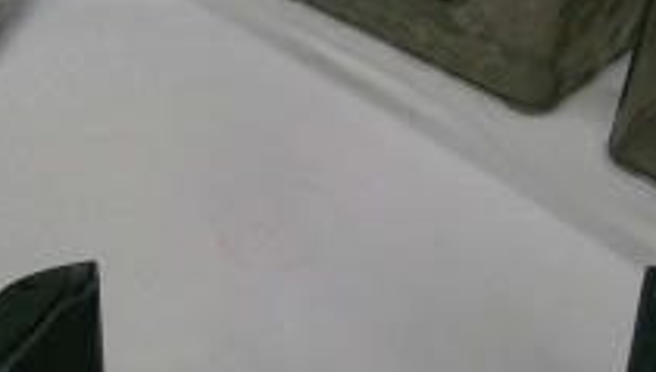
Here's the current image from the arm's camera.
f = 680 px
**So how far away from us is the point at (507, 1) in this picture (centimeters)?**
About 22.7 centimeters.

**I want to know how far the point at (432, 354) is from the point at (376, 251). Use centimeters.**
About 4.0 centimeters.

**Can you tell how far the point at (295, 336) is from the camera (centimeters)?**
About 18.6 centimeters.

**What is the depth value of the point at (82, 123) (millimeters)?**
About 270 millimeters.

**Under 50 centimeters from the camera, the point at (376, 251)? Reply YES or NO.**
YES.

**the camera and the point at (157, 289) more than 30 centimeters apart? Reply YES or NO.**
NO.

